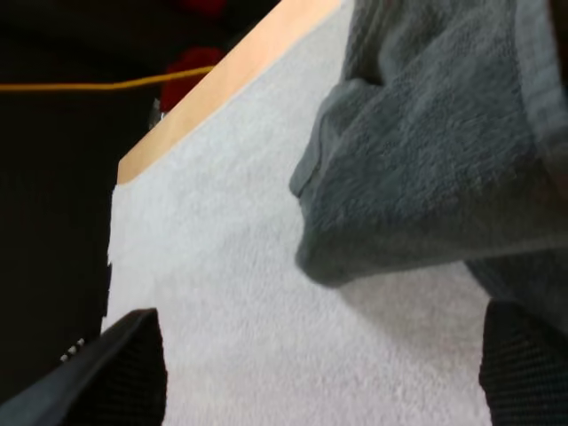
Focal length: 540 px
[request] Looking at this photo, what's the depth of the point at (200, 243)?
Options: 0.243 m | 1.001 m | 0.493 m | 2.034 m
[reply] 0.493 m
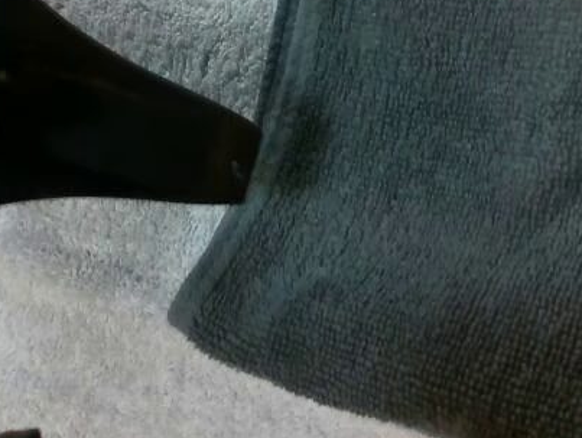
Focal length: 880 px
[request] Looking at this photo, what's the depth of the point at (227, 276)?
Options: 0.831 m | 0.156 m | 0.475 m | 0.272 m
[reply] 0.272 m
